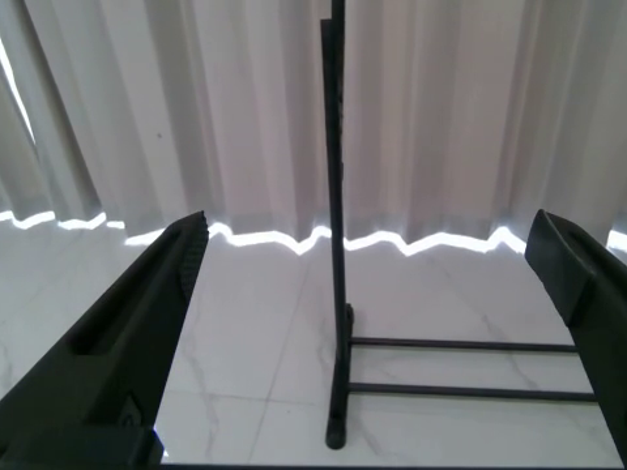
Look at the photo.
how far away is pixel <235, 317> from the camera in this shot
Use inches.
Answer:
45.3 inches
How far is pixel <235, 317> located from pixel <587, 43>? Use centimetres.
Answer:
113.7 centimetres
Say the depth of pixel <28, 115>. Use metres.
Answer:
1.353 metres
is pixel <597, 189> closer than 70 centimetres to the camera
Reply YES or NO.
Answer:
NO
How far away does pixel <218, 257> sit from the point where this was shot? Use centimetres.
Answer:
136.0 centimetres
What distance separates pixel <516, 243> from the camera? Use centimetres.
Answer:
130.7 centimetres
